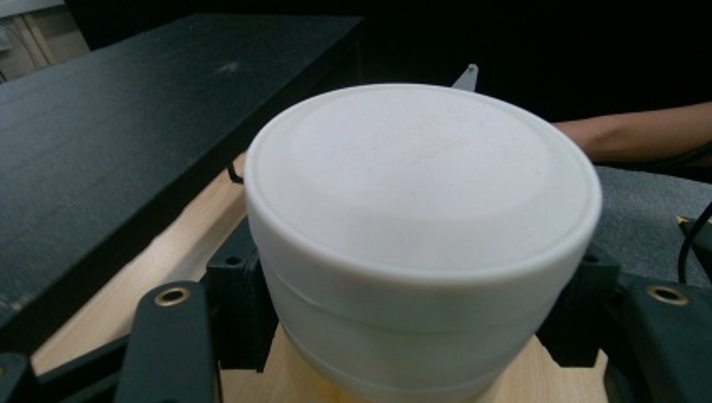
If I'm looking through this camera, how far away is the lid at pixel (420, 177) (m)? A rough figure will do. Looks like 0.06 m.
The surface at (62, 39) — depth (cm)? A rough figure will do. Close to 122 cm.
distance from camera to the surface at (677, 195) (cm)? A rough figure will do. Looks like 145 cm.
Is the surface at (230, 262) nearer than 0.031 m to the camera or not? No
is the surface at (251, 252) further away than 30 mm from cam Yes
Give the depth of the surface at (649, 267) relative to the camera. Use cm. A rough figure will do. The depth is 115 cm.
